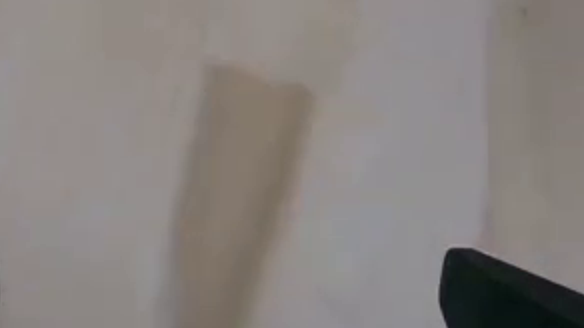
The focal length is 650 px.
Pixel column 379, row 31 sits 207 millimetres from the camera.
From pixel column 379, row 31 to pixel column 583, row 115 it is 69 millimetres.
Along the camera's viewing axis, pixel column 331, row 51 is 198 millimetres out.
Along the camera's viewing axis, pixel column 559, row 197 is 204 millimetres out.
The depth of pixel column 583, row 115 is 219 millimetres.
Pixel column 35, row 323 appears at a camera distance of 141 millimetres.
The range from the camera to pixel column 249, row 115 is 180 millimetres.
